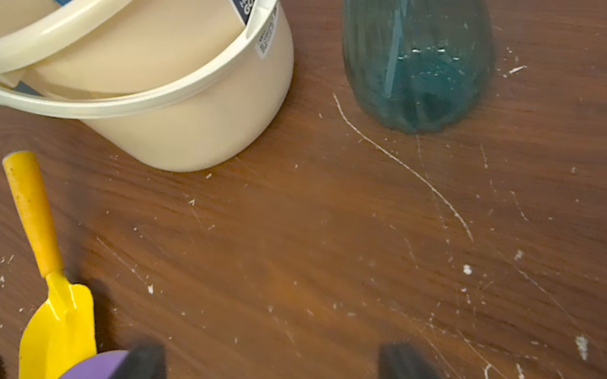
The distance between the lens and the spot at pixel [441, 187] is 29.8 cm.
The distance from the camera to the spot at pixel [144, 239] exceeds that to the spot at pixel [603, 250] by 9.7 cm.
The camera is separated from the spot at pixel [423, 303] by 27.4 cm.
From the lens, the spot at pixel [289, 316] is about 29.4 cm away.
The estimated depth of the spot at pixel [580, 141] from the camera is 28.4 cm.
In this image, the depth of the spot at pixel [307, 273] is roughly 30.2 cm.
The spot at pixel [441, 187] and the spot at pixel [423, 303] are 6.9 cm apart.
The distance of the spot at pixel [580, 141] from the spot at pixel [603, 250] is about 6.2 cm.
